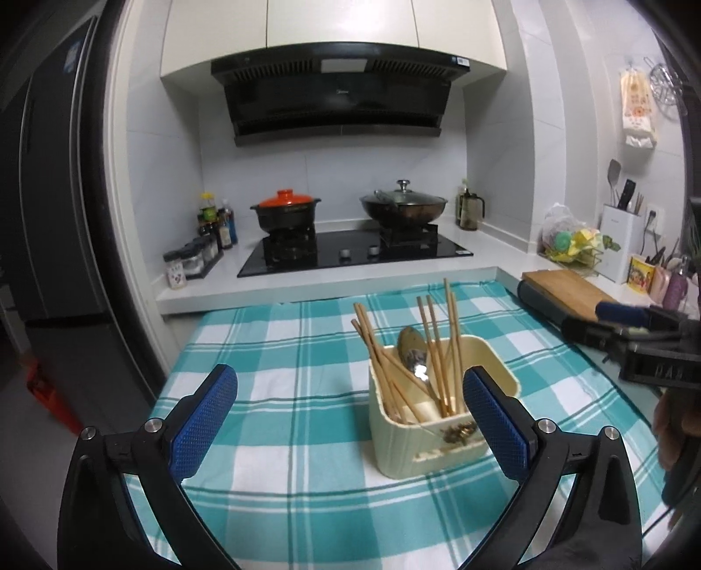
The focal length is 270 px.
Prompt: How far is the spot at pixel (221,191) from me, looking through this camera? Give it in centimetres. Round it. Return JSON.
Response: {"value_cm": 107}

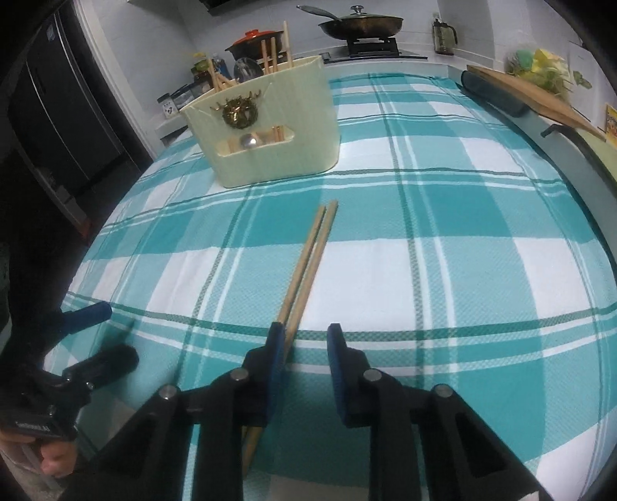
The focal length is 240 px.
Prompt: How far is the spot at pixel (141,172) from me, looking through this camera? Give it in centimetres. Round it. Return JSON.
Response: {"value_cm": 77}

